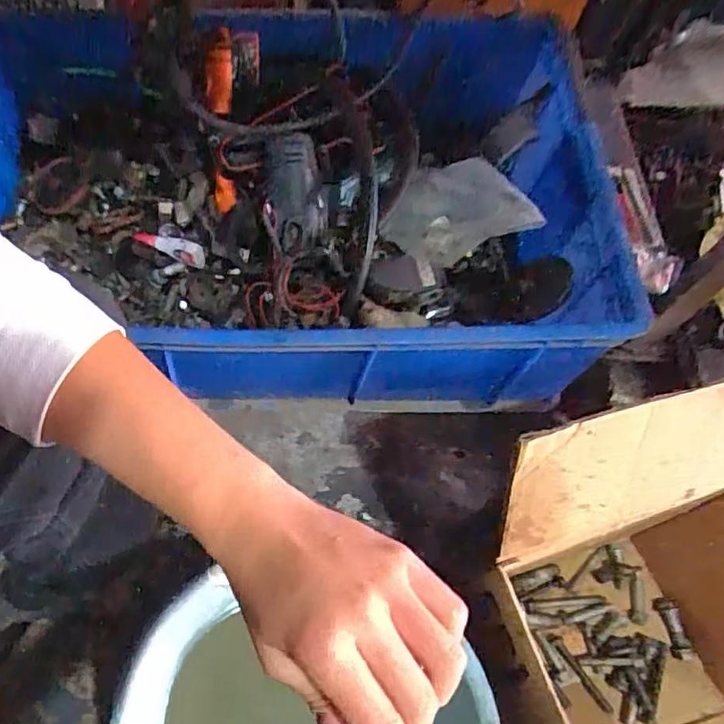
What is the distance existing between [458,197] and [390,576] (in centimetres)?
50.4

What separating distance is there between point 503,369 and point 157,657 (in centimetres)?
47.6

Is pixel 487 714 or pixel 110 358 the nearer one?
pixel 110 358

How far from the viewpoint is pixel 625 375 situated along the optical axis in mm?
927

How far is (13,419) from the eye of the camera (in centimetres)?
29.0

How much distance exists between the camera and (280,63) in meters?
0.75

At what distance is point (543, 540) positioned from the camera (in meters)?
0.64

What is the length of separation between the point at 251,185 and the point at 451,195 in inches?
8.90

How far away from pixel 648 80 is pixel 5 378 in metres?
1.55

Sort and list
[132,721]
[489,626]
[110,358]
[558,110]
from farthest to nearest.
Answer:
[558,110] → [489,626] → [132,721] → [110,358]

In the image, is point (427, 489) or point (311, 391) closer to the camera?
point (311, 391)

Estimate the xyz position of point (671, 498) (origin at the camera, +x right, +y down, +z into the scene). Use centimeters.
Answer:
(32.3, 15.5, 69.8)

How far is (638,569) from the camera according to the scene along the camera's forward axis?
85.5cm

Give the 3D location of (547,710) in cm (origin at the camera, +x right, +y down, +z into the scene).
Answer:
(18.5, 35.3, 59.2)

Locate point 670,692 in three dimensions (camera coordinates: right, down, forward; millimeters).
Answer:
(388, 429, 790)

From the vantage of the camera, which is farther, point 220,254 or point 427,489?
point 427,489

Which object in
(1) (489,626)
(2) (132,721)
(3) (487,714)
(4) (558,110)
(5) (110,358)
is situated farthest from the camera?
(4) (558,110)

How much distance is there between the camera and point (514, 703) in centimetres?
61.0

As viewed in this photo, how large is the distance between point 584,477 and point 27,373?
52.2cm

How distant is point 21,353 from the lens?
278 mm

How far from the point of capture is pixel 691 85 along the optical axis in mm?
1522

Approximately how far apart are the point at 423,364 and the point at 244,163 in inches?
12.50

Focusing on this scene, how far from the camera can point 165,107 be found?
2.242ft
